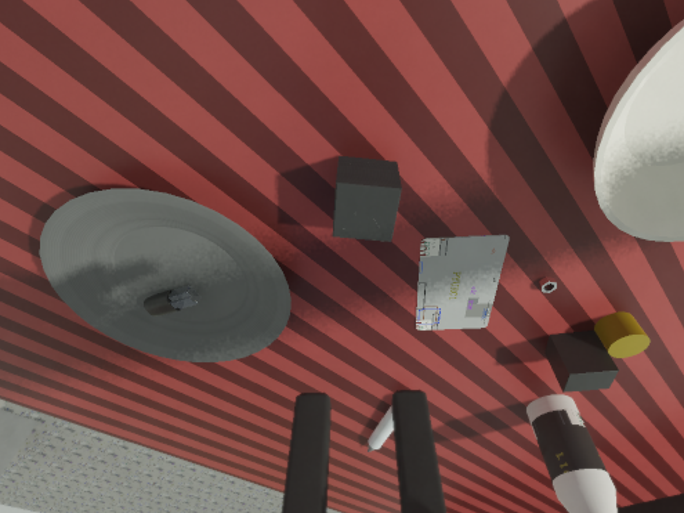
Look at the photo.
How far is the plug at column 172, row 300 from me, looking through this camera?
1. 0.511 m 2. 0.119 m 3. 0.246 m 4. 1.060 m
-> 3
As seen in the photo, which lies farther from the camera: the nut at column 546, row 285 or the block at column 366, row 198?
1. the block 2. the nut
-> 2
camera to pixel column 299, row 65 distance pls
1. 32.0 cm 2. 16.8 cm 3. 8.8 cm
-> 2
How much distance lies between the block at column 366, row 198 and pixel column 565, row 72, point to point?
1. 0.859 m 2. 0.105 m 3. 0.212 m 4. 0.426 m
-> 2
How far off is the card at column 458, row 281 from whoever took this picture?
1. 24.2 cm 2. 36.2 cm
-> 1
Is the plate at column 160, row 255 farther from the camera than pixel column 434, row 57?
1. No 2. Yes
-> 2
